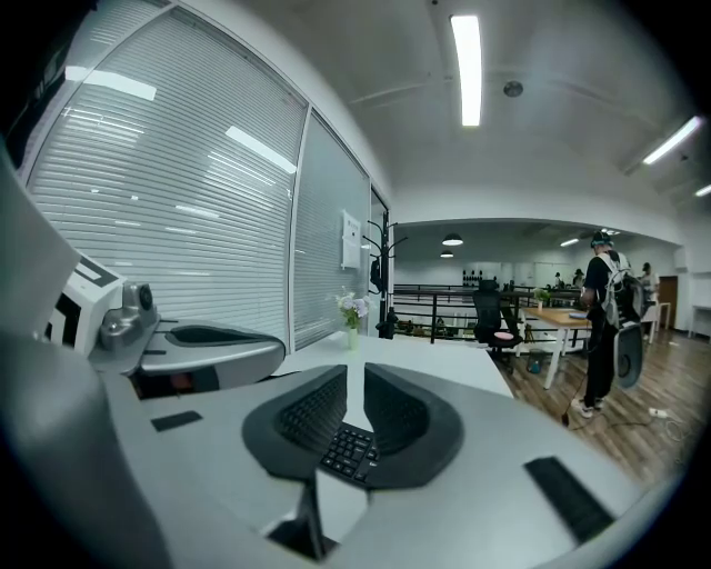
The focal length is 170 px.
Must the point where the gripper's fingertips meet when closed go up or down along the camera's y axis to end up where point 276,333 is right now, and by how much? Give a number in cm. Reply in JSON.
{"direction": "down", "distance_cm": 20.7}

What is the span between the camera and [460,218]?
7.585 ft

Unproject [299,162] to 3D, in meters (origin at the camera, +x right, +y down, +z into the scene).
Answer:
(-0.335, -0.703, 0.831)

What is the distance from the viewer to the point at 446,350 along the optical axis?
84.7 cm

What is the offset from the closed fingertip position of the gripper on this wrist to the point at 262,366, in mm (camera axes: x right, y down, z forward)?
(-64, 10, 2)

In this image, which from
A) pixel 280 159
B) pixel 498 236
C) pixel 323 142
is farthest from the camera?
pixel 498 236

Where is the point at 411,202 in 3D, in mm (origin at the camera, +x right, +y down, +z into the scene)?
(940, -1371, 2636)

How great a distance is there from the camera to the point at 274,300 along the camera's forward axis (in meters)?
0.785

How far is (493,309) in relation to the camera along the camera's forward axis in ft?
6.041

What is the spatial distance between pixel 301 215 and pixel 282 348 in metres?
0.949

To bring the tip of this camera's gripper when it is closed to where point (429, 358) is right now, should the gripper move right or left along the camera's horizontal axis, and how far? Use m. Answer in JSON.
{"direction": "right", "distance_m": 0.376}

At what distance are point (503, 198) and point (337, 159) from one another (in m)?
2.636

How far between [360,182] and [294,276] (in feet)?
4.224

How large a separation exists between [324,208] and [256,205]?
529 millimetres

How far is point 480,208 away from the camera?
2166 millimetres

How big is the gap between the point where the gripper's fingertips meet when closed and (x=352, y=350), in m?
0.852

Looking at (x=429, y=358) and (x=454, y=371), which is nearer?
(x=454, y=371)

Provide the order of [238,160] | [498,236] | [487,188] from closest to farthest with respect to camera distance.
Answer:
[238,160] < [487,188] < [498,236]

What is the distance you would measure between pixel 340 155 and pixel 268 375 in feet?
5.410

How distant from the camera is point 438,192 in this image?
2.442m

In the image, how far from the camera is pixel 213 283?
523 millimetres

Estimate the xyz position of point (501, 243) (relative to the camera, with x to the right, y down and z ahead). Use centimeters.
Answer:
(461.3, -123.8, 428.9)

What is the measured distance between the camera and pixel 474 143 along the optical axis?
6.635 feet

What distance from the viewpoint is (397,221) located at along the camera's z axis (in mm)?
2747

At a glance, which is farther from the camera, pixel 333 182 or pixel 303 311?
pixel 333 182

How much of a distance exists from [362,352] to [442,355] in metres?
0.433

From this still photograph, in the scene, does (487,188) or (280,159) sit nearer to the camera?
(280,159)
